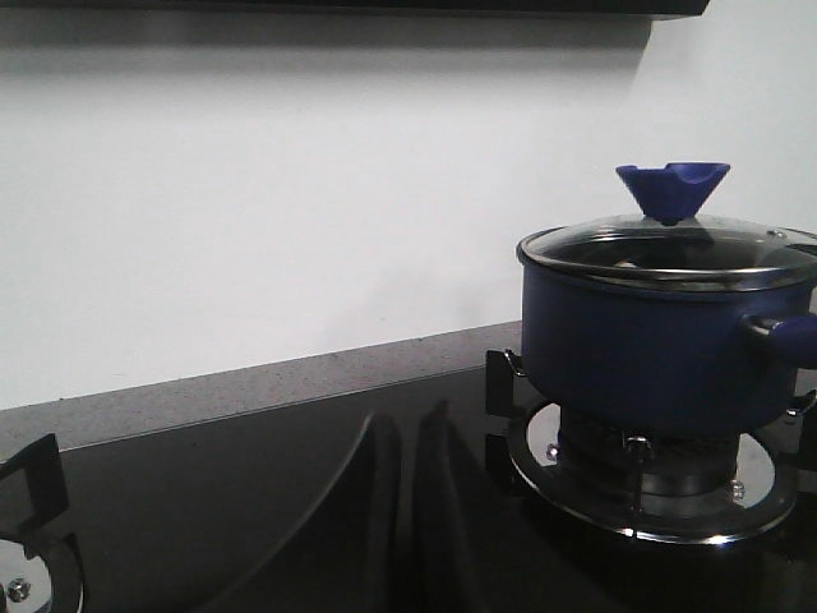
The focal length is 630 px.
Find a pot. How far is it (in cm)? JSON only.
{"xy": [670, 326], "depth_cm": 31.1}
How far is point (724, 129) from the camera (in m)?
0.734
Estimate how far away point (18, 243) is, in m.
0.489
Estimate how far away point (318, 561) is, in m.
0.071
